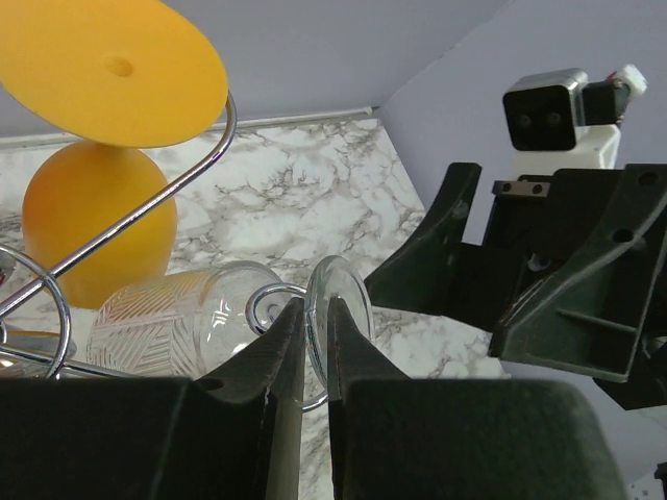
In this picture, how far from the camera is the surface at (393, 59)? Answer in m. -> 0.706
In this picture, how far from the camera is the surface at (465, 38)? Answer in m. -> 0.758
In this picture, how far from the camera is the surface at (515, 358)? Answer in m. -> 0.156
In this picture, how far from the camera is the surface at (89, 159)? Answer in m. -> 0.191
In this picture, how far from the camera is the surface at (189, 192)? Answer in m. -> 0.533
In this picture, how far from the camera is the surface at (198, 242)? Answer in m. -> 0.518
